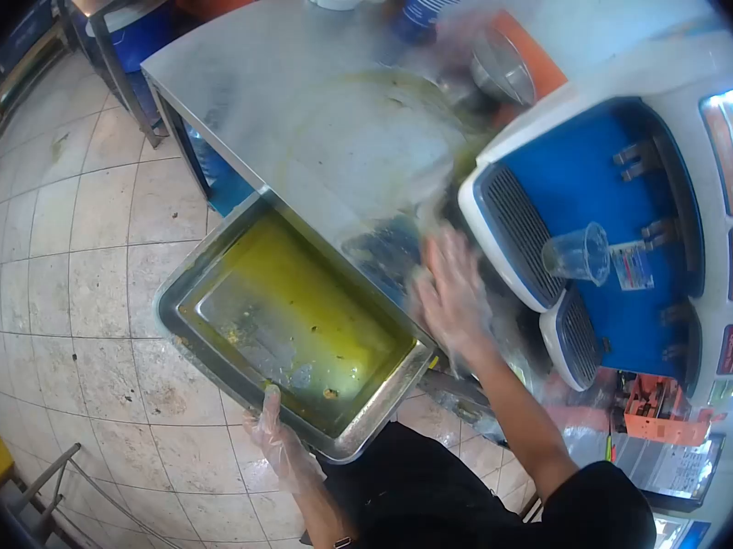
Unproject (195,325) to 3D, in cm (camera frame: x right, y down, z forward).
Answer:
(-24.5, 7.3, 34.6)

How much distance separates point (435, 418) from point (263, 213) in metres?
1.30

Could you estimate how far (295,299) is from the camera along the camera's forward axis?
416 millimetres

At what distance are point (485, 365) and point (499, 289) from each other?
175 mm

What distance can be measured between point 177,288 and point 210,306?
6.0 cm

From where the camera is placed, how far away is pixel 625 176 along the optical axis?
0.21 metres

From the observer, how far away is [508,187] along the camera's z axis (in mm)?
371

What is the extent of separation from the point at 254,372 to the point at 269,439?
0.344 ft

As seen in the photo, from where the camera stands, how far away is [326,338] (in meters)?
0.43

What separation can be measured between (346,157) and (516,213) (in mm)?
265

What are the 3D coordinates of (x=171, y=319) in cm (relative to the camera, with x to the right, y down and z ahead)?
(-27.3, 6.2, 32.2)

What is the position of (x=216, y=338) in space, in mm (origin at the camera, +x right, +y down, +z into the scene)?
(-216, 92, 357)

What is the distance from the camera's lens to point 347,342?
0.44 m

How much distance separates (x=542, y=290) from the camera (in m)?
0.39

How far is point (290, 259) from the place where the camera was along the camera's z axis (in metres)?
0.41

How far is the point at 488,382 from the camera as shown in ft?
1.14

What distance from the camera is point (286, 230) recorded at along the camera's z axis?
1.375 ft

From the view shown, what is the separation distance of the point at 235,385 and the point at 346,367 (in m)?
0.18
